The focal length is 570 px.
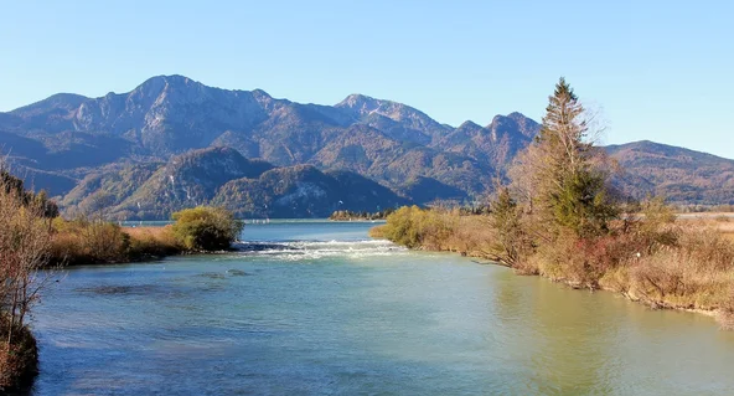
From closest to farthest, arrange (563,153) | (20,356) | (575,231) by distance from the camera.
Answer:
1. (20,356)
2. (575,231)
3. (563,153)

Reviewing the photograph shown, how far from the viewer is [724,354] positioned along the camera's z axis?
19680 millimetres

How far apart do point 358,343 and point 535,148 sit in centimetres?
3717

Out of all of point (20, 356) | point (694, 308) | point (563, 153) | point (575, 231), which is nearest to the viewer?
point (20, 356)

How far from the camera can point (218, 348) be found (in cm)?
2134

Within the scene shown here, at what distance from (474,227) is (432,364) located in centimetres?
5245

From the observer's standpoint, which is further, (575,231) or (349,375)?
(575,231)

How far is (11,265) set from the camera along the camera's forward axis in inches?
673

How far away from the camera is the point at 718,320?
23675mm

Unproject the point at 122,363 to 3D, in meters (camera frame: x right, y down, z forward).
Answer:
(-8.19, 5.52, 19.13)

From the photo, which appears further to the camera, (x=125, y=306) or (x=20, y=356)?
(x=125, y=306)

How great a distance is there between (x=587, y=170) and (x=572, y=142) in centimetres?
569

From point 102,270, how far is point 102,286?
539 inches

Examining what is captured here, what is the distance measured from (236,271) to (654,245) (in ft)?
108

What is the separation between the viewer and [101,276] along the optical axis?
46.6 meters

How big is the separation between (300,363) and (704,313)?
19.1 metres

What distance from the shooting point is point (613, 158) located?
46.7 metres

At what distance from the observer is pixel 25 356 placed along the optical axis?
16824 millimetres

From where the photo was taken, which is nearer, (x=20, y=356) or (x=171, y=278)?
(x=20, y=356)

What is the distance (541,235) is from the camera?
45.9 meters

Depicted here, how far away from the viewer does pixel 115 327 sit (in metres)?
25.3

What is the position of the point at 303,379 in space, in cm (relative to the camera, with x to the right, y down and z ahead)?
(-195, 554, 1749)

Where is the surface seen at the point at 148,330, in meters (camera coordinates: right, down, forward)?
(-9.39, 5.70, 24.54)
